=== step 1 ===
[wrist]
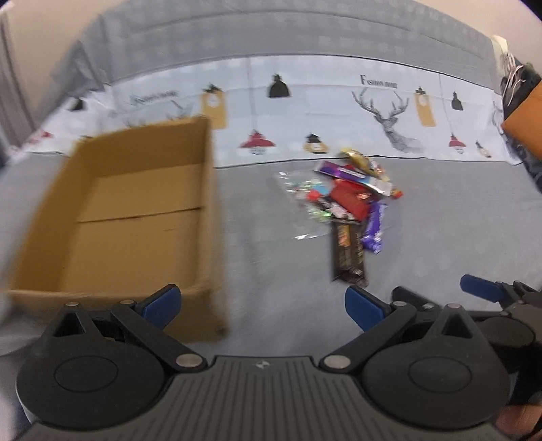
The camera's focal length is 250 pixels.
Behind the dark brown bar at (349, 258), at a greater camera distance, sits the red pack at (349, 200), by 8.0 centimetres.
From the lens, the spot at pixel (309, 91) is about 58.4 centimetres away.
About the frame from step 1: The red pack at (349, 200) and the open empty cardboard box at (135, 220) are 38.1 centimetres apart.
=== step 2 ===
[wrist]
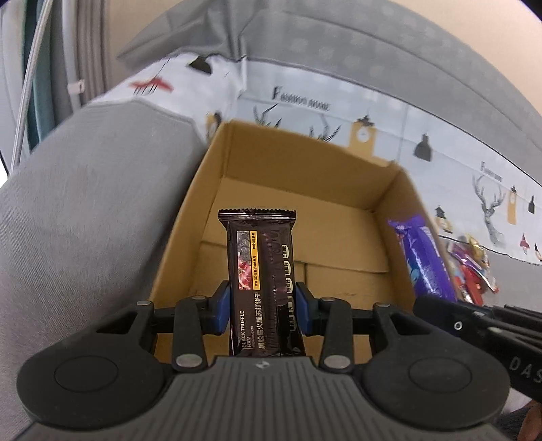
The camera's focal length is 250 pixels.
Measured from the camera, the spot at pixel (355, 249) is 35.9 centimetres away.
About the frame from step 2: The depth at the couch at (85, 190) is 17.0 centimetres.
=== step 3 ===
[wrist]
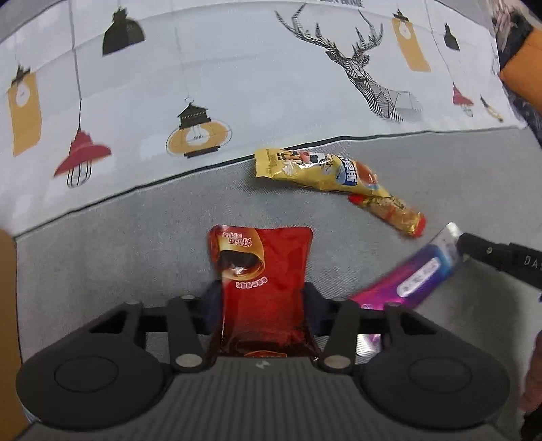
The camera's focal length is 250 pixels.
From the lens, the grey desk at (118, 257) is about 17.3 centimetres away.
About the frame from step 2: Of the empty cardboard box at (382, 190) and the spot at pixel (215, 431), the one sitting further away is the empty cardboard box at (382, 190).
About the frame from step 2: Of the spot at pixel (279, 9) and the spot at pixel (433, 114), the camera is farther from the spot at pixel (433, 114).
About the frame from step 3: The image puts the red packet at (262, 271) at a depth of 14.9 centimetres.
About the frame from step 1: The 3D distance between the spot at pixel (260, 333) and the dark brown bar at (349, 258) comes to 17.0 centimetres.
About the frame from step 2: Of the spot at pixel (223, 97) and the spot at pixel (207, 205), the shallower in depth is the spot at pixel (207, 205).
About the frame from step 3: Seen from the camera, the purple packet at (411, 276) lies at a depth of 16.8 centimetres.
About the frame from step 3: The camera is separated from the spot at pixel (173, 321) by 7.8 centimetres.
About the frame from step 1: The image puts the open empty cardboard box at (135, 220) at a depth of 39.5 centimetres.
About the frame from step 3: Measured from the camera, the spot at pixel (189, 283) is 16.8 centimetres away.
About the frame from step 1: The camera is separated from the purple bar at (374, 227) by 40.4 centimetres.
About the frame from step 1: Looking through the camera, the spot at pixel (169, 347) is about 6.5 centimetres away.
